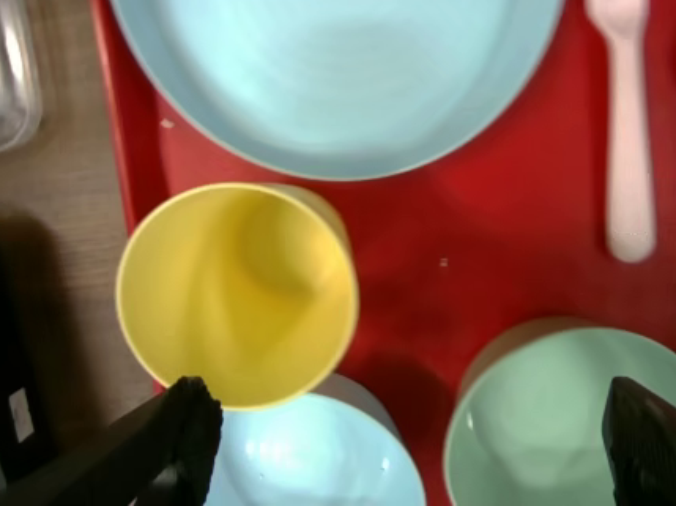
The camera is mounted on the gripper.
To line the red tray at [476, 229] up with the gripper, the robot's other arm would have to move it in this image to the left.
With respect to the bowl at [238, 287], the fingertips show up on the right side of the frame.
